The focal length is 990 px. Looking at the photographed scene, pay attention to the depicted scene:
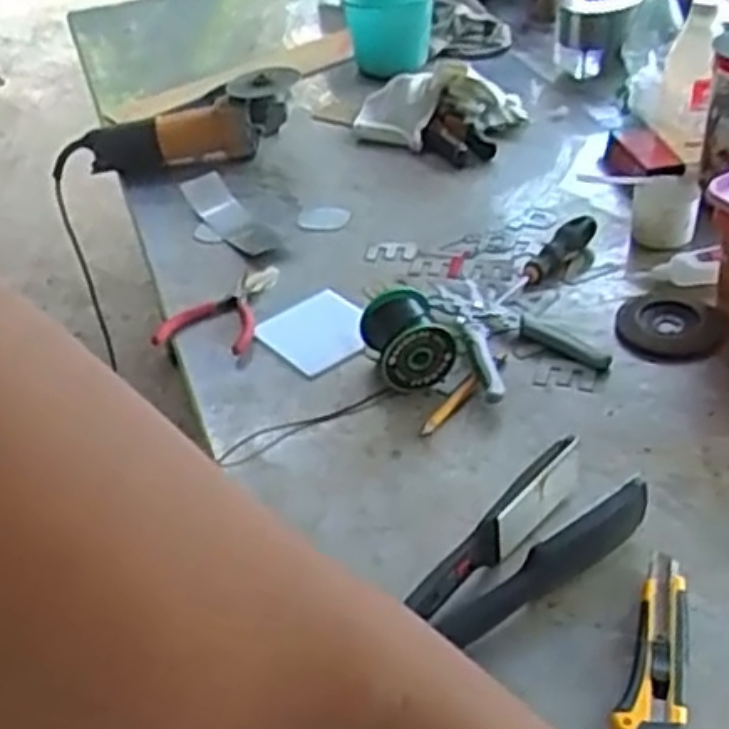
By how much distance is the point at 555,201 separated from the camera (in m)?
1.184

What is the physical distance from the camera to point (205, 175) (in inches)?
49.12

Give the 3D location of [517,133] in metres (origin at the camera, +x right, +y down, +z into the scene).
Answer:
(0.205, -0.310, 1.353)

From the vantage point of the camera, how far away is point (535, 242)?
1.101 metres

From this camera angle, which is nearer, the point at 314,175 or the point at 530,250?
the point at 530,250

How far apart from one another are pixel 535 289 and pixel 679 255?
15.4 cm

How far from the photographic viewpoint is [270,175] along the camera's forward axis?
127.7cm

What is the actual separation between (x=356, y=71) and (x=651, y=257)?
2.191ft

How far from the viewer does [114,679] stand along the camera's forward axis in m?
0.187

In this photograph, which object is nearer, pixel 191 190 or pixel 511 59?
pixel 191 190

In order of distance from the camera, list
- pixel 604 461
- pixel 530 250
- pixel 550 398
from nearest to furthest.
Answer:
1. pixel 604 461
2. pixel 550 398
3. pixel 530 250

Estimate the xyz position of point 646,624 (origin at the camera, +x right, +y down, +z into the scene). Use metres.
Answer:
(0.194, 0.179, 0.680)

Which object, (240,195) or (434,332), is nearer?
(434,332)

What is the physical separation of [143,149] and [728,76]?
27.49 inches

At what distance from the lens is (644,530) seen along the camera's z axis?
76.4cm

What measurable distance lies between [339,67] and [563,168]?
501mm

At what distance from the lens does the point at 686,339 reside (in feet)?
3.067

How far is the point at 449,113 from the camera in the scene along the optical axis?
132.0 centimetres

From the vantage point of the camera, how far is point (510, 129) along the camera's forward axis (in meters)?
1.339

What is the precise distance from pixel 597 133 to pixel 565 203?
9.24 inches

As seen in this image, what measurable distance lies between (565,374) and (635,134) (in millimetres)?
510

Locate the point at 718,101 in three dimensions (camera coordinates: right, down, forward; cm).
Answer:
(38.6, -28.7, 110.7)

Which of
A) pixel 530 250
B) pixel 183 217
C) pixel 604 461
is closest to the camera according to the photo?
pixel 604 461
